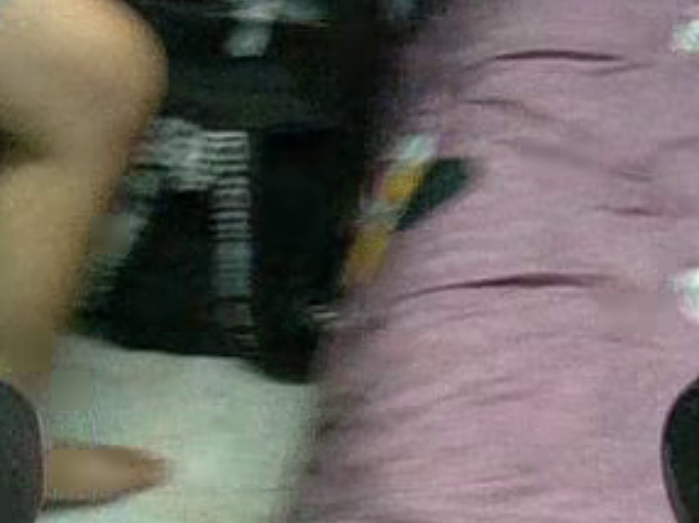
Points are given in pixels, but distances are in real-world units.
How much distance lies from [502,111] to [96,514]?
1.894 ft

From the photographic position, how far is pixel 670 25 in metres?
1.09

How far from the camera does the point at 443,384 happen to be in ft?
2.08

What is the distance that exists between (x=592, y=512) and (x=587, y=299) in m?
0.21

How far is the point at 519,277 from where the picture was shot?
73.3 centimetres

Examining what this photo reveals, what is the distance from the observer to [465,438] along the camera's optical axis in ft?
1.93

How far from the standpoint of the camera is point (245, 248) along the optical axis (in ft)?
3.79

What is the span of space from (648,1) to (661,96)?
17.3cm

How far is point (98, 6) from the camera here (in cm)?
81.2

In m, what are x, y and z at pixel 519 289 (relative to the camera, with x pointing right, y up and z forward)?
(0.120, -0.021, 0.722)

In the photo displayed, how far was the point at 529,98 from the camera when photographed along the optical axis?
0.95 m

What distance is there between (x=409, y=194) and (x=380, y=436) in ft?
1.08

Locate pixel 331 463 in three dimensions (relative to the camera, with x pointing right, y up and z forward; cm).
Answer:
(-1.3, -12.9, 62.8)

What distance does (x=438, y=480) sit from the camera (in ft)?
1.82

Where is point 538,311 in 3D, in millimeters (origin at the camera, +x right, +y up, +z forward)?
(130, -36, 701)

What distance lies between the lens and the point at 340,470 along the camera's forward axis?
0.60m

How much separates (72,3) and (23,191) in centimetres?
16.6

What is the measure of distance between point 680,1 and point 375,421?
710mm
